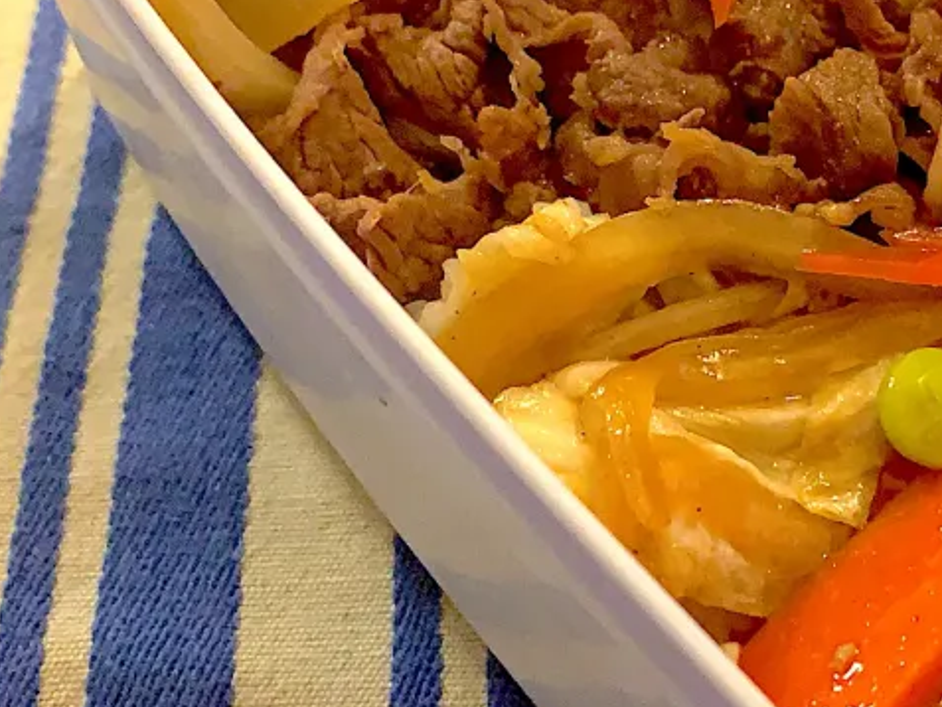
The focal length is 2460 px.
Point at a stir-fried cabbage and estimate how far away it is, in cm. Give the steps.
Position in the image: (603, 277)
Edge pixels: (421, 320), (867, 241)
Apparent size = √((867 - 421)² + (320 - 241)²) = 453 px
Actual size ≈ 4.0 cm
Distance from the camera = focal length × actual size / apparent size = 2460 × 4.0 / 453 = 21.7 cm
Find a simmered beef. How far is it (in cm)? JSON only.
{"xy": [597, 6], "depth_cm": 24.1}
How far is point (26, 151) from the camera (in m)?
0.28
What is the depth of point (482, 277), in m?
0.22
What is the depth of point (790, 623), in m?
0.20
